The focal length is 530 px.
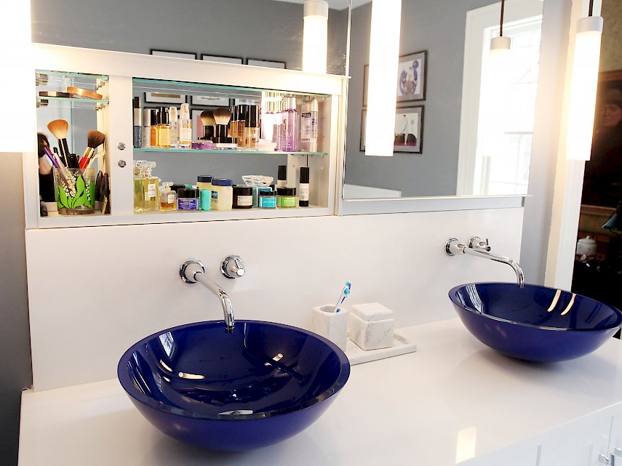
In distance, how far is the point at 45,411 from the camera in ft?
3.74

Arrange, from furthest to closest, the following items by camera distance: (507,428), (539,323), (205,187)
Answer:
(539,323), (205,187), (507,428)

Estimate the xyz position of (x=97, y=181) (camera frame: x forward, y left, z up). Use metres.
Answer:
(1.25, 0.51, 0.12)

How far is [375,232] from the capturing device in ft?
5.36

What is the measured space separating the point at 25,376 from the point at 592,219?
399 centimetres

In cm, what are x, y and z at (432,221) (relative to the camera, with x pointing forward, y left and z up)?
(175, -40, 4)

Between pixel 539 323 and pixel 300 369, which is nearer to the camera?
pixel 300 369

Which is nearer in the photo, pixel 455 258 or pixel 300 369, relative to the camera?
pixel 300 369

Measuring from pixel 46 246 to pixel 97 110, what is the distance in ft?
1.08

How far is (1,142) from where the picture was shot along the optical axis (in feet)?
3.31

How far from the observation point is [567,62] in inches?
77.4

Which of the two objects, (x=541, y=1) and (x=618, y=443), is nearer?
(x=618, y=443)

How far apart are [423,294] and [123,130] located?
107 cm

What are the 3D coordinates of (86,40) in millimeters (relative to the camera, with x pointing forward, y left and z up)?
(1163, 494, 425)

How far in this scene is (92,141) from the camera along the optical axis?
122 cm

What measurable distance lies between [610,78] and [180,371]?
376 cm

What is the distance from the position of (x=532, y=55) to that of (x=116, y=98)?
1432 mm

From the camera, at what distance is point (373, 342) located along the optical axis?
1475mm

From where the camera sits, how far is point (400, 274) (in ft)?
5.59

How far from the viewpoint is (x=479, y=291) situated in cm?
169

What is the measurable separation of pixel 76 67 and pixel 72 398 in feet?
2.44

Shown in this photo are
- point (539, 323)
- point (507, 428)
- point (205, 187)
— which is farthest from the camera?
point (539, 323)

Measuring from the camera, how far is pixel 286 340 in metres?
1.23
